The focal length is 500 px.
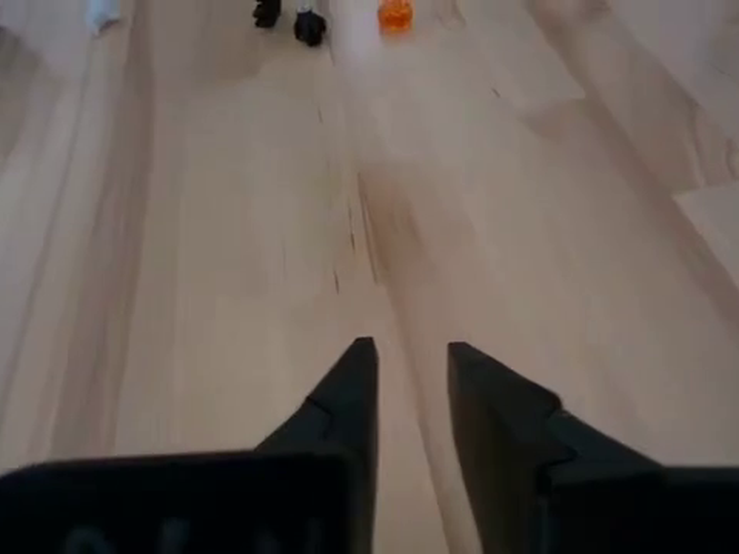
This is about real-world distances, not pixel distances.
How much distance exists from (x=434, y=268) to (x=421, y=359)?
44 mm

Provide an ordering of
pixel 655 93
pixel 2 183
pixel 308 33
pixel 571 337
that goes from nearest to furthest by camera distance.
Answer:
1. pixel 571 337
2. pixel 655 93
3. pixel 2 183
4. pixel 308 33

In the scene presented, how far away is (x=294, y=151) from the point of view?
0.274 metres

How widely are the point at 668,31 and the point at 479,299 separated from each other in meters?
0.228

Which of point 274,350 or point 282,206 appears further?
point 282,206

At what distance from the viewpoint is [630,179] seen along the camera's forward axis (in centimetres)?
23.3

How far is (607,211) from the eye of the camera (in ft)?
0.734

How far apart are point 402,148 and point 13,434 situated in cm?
21.4

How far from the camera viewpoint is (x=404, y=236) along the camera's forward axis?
231 mm

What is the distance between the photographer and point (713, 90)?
0.856ft

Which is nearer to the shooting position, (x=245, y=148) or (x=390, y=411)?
(x=390, y=411)

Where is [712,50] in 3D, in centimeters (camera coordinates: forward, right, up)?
(28.0, 20.0, 13.3)

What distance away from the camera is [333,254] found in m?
0.230

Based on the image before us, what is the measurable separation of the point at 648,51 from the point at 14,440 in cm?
37.3

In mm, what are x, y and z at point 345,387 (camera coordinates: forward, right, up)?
(81, -4, -18)

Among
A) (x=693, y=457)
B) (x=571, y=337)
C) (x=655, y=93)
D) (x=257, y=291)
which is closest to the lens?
(x=693, y=457)

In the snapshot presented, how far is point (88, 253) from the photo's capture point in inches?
9.84

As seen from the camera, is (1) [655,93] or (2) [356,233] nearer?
(2) [356,233]

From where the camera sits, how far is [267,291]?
223mm

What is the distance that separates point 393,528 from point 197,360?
0.102m

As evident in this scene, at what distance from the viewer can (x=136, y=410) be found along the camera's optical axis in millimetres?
198

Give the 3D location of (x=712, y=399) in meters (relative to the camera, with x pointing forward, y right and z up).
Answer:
(0.170, 0.122, -0.044)

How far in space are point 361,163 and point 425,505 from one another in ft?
0.553
